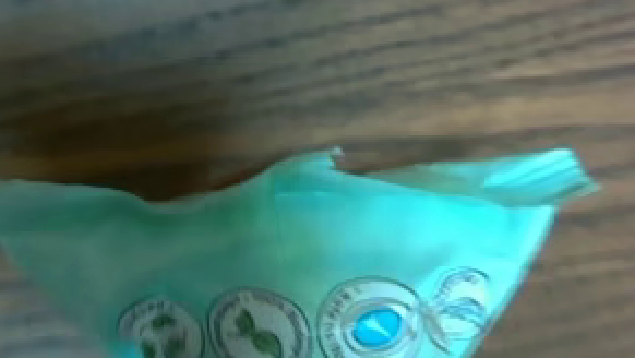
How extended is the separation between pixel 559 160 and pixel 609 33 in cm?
2.6

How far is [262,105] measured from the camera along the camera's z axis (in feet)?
0.427

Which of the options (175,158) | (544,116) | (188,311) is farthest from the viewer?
(544,116)

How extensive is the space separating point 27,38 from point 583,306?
12.5cm

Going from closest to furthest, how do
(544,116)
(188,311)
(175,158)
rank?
1. (188,311)
2. (175,158)
3. (544,116)

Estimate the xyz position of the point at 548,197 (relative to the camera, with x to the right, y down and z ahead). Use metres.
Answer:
(0.043, 0.004, 0.145)

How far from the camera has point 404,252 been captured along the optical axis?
4.44 inches

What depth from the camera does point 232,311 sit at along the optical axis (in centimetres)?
10.4

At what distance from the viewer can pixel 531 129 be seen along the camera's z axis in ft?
0.488

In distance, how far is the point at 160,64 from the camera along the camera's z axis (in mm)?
123

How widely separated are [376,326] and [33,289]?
6.2cm

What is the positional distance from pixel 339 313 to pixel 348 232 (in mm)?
13

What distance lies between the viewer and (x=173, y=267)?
106 mm

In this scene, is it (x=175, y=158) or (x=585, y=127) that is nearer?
(x=175, y=158)

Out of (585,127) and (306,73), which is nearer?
(306,73)

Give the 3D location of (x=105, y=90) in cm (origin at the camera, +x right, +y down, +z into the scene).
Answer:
(-3.7, -1.5, 12.1)

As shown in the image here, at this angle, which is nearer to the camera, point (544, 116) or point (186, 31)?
point (186, 31)

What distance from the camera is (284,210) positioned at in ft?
0.367

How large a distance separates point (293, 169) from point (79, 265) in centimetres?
4.0

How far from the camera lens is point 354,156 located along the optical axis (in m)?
0.137

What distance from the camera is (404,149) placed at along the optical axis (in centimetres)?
14.1

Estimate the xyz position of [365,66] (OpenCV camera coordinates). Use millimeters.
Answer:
(8, -20, 135)
